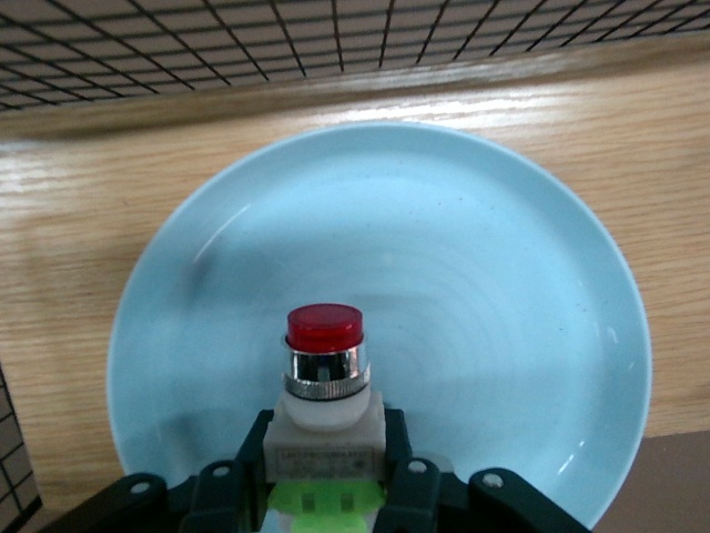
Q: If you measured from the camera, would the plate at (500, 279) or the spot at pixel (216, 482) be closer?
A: The spot at pixel (216, 482) is the nearer one.
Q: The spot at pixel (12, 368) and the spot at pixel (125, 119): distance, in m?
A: About 0.109 metres.
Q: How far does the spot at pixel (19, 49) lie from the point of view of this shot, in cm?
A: Looks like 13.5 centimetres.
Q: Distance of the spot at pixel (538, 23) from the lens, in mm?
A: Estimated at 150 millimetres.
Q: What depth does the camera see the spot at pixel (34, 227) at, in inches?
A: Approximately 6.4 inches.
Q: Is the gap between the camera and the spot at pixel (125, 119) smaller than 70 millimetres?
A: nope
